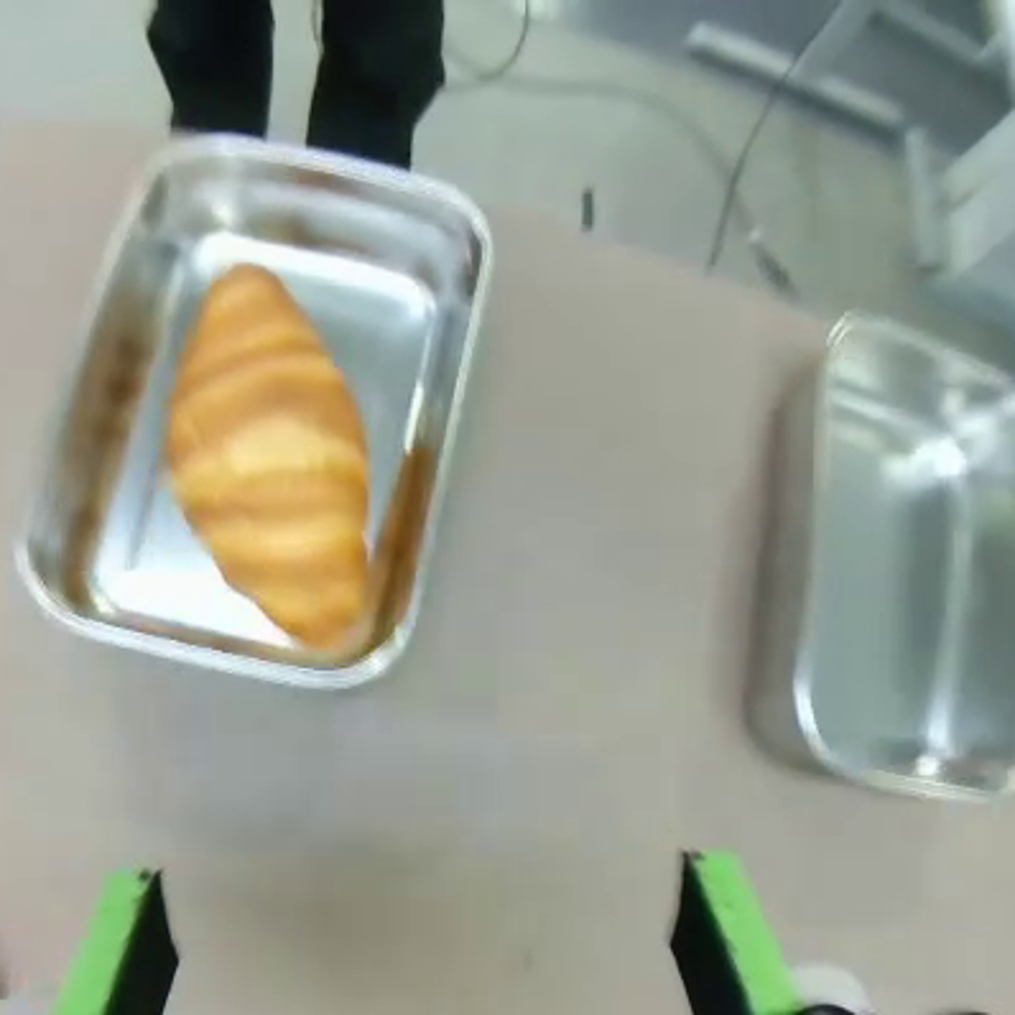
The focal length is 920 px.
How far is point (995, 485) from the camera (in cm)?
35.3
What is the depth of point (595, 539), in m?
0.352
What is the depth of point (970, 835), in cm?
35.6
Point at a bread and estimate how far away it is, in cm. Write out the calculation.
Pixel: (271, 455)
Opposite edges: (167, 463), (368, 456)
Size in the image = √((368 - 167)² + (463 - 456)²) = 201 px
True size ≈ 6.9 cm
Depth = focal length × true size / size in the image = 920 × 6.9 / 201 = 31.6 cm
